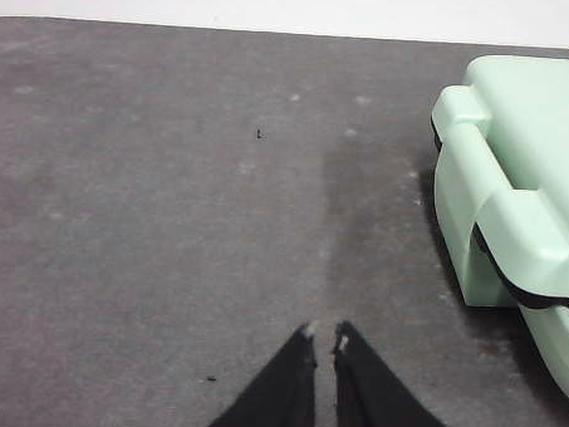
Input: Check the photo: how much farther is point 405,176 than point 104,248 (millimetres)?
Output: Approximately 76 millimetres
Input: Distance of point 557,132 from the lens (millimetres)?
Output: Approximately 281 millimetres
Input: So how far away from us is point 343,161 in this picture (millimetres)?
Output: Approximately 429 millimetres
Input: Camera distance of point 25,189 (millimetres)?
Output: Approximately 386 millimetres
Input: How far does point 113,147 lie from the point of view of this shot (millimetres)?
Output: Approximately 436 millimetres
Input: What's the depth of point 357,200 in this frame (millimetres)?
Output: Approximately 384 millimetres
